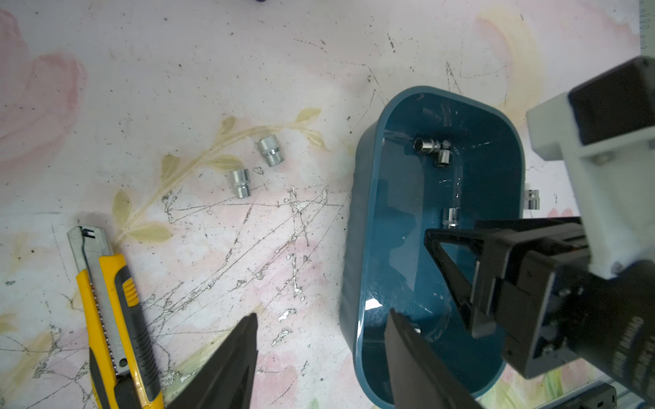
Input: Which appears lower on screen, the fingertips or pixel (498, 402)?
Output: In the image, pixel (498, 402) appears lower than the fingertips.
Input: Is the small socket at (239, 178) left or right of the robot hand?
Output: Left for the small socket at (239, 178).
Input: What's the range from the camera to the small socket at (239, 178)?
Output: I'd estimate 19.3 centimeters.
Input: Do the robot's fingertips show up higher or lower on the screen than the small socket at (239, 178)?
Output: In the picture, the robot's fingertips appear lower than the small socket at (239, 178).
